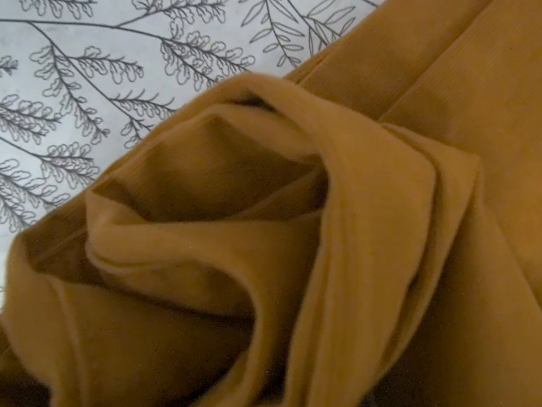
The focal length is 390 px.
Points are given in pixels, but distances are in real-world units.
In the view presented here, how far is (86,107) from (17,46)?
0.067 ft

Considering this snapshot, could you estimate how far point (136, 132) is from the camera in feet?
0.339

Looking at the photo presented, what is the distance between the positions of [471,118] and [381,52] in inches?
1.06

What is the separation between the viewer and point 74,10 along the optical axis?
3.86 inches

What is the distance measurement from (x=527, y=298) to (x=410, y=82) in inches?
2.09

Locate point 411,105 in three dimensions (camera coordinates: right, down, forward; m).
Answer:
(0.035, -0.022, 0.091)

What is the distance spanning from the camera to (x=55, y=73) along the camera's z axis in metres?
0.101

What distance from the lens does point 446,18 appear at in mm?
88

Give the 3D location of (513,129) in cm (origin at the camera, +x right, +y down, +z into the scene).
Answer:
(5.9, -1.7, 8.8)

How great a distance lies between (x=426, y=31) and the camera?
8.9 centimetres

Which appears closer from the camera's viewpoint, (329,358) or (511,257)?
(329,358)

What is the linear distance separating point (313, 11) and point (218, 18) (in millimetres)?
24

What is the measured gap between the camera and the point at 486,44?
8.7 cm

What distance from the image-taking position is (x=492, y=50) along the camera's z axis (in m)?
0.087

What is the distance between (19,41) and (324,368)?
9.9cm

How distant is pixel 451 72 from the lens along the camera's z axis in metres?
0.089

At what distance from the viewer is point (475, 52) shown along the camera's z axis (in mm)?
88

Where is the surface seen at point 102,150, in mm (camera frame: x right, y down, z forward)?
(-41, -13, 104)

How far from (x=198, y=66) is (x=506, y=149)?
7.9 cm
